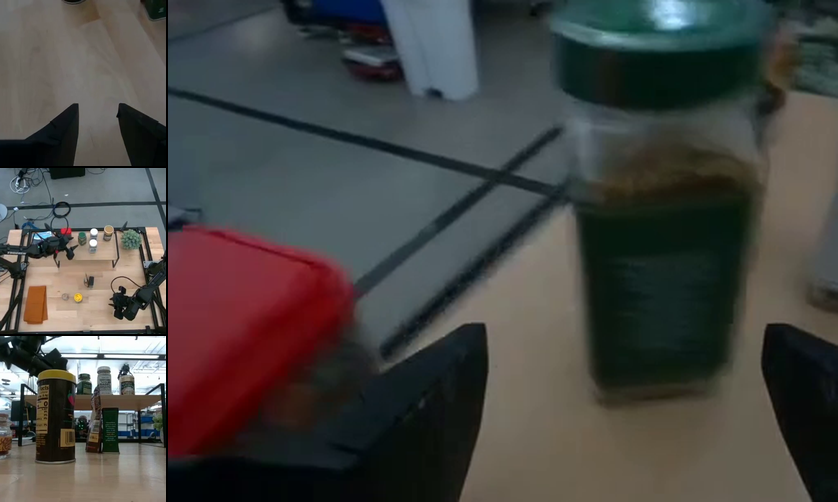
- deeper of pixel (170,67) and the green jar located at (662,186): pixel (170,67)
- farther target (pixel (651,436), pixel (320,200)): pixel (320,200)
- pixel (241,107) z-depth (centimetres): 310.3
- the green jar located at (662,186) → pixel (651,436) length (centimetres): 7.8
